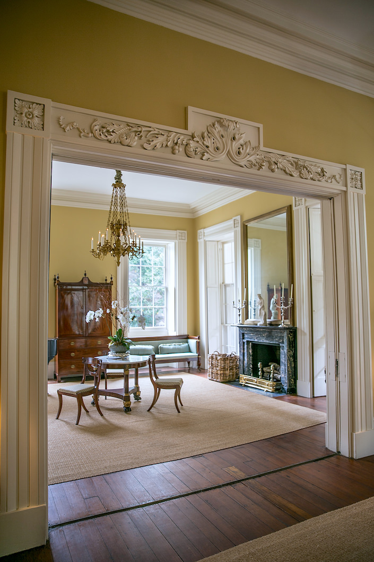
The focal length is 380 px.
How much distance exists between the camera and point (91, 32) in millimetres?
2625

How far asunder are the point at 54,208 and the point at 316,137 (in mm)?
5805

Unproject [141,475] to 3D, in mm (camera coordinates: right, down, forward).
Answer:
(-381, 1621, 3162)

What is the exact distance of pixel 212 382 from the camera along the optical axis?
278 inches

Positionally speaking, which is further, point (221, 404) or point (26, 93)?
point (221, 404)

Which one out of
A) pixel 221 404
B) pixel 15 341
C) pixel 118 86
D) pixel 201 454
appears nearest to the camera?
pixel 15 341

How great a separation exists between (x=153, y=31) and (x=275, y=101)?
1.20 m

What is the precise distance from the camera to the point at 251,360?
695cm

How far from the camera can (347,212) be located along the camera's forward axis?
364cm

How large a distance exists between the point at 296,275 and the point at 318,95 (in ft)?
9.79

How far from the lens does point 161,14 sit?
2846 millimetres

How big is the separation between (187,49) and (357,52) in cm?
177

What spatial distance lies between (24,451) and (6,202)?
1505 millimetres

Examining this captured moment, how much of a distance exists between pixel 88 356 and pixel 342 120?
5.76 metres

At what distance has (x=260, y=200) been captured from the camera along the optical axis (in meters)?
6.98

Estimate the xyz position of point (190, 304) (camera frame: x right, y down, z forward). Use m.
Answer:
(0.09, 0.55, 9.09)

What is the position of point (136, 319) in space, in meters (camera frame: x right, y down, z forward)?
(-1.14, 0.87, 8.54)

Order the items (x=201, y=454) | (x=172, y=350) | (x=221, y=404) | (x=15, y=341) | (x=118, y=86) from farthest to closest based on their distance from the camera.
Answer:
(x=172, y=350)
(x=221, y=404)
(x=201, y=454)
(x=118, y=86)
(x=15, y=341)

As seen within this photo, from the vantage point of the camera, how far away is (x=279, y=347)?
263 inches

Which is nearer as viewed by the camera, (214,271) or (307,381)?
(307,381)

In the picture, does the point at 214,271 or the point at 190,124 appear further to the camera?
the point at 214,271

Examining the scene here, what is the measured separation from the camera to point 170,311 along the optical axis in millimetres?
9016

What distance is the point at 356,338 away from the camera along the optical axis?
3.56 m
